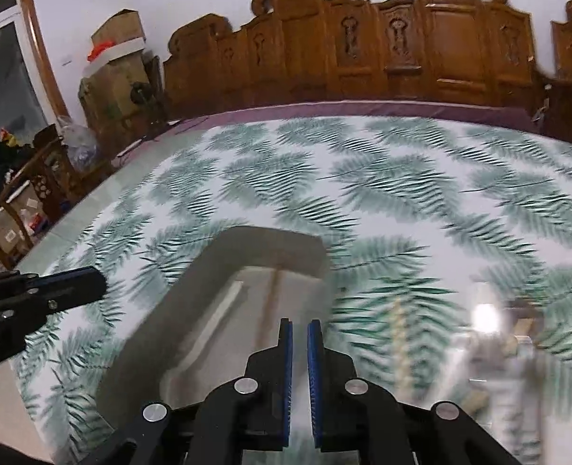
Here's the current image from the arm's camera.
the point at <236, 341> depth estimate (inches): 9
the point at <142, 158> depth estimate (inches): 33
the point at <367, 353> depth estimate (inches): 8
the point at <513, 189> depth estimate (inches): 12
